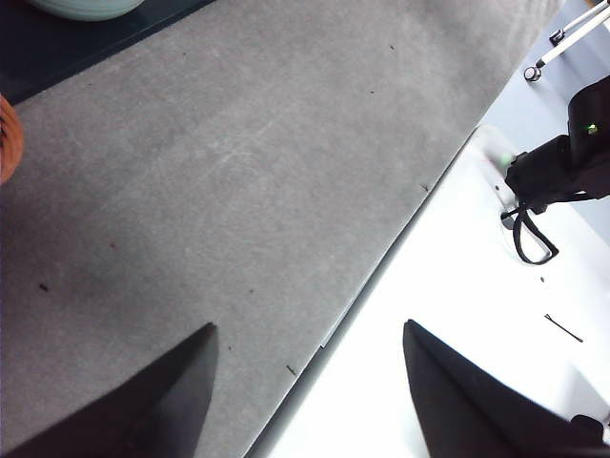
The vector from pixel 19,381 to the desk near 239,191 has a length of 17.3 centimetres.
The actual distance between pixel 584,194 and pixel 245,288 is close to 32.9 centimetres.
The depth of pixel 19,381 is 22.4 centimetres.
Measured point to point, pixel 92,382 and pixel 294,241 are 15.7 centimetres apart.
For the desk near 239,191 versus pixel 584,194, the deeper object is pixel 584,194.
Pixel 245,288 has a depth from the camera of 29.7 centimetres.
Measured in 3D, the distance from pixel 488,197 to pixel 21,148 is 40.4 centimetres.
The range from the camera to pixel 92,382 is 23.9 centimetres.
